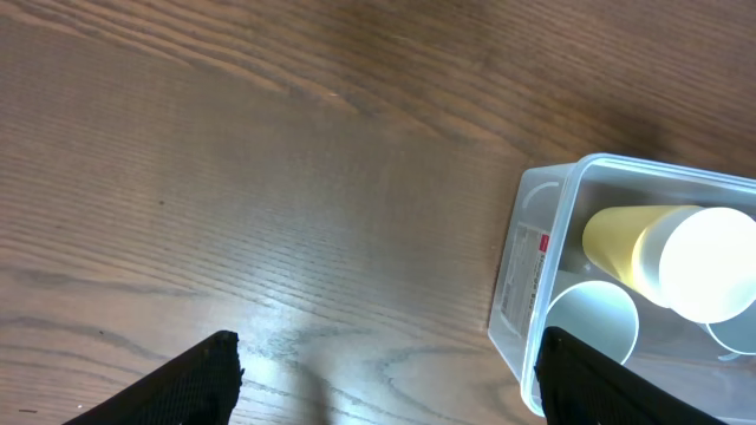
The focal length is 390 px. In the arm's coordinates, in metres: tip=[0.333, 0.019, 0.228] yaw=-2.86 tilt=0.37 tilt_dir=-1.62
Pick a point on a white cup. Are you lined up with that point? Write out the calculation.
White cup: at (592, 307)
Going straight down, the gripper lands at: (344, 223)
Error right in the picture ≈ 0.180 m
Error up in the picture ≈ -0.053 m
Picture right, in the arm's axes = (cos(yaw), sin(yaw)) = (cos(-2.86), sin(-2.86)) = (-0.961, -0.278)
Picture up, in the arm's axes = (-sin(yaw), cos(yaw)) = (0.278, -0.961)
Move = error right × picture right + error up × picture up = 0.180 × (-0.961, -0.278) + (-0.053) × (0.278, -0.961) = (-0.188, 0.001) m
Target = tip + move = (0.333, 0.019) + (-0.188, 0.001) = (0.145, 0.020) m
Distance to move = √((-0.188)² + 0.001²) = 0.188 m
Lined up (within 0.02 m)? 0.188 ≥ 0.02, so no
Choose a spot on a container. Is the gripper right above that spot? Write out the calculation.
Container: at (678, 359)
Going straight down, the gripper lands at: (344, 223)
Error right in the picture ≈ 0.337 m
Error up in the picture ≈ -0.139 m
Picture right, in the arm's axes = (cos(yaw), sin(yaw)) = (cos(-2.86), sin(-2.86)) = (-0.961, -0.278)
Picture up, in the arm's axes = (-sin(yaw), cos(yaw)) = (0.278, -0.961)
Move = error right × picture right + error up × picture up = 0.337 × (-0.961, -0.278) + (-0.139) × (0.278, -0.961) = (-0.362, 0.040) m
Target = tip + move = (0.333, 0.019) + (-0.362, 0.040) = (-0.029, 0.059) m
Distance to move = √((-0.362)² + 0.040²) = 0.364 m
Lined up (within 0.02 m)? 0.364 ≥ 0.02, so no
